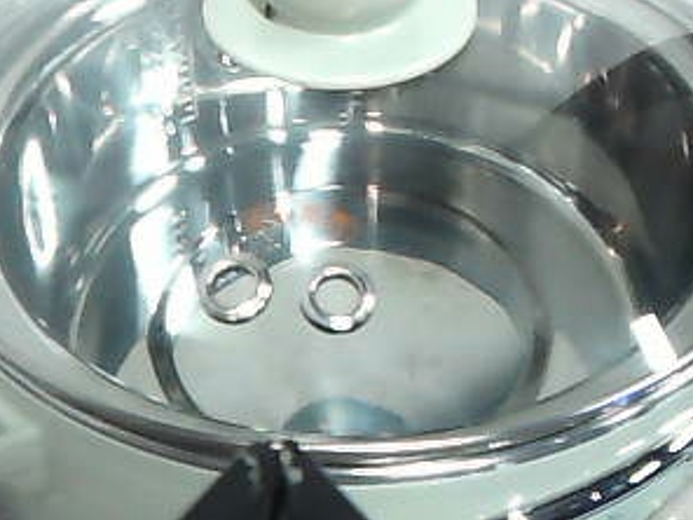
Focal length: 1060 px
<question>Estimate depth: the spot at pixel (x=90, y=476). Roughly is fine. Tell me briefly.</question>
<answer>Close to 0.25 metres.</answer>
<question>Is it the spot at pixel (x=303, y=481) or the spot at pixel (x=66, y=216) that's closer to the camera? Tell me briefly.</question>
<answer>Going with the spot at pixel (x=303, y=481).</answer>
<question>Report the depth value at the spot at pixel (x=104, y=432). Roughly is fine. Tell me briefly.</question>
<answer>Estimated at 0.23 metres.</answer>
